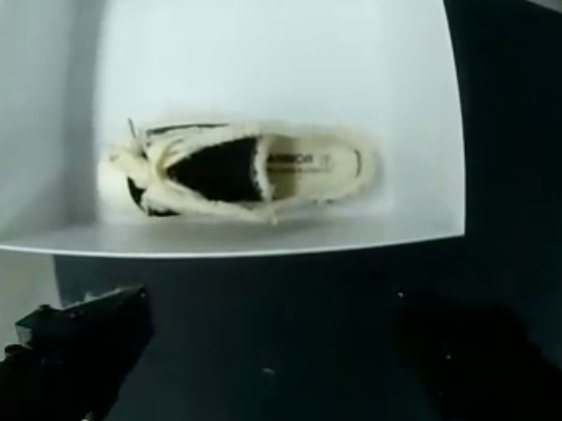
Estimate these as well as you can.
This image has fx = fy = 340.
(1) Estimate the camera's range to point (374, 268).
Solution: ~357 mm.
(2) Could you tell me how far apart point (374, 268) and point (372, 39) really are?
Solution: ~252 mm.
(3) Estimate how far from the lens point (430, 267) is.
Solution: ~360 mm.
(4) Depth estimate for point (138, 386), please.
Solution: ~365 mm.
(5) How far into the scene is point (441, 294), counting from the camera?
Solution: ~364 mm.
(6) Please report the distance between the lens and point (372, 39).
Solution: ~327 mm.
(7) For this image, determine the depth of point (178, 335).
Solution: ~357 mm.
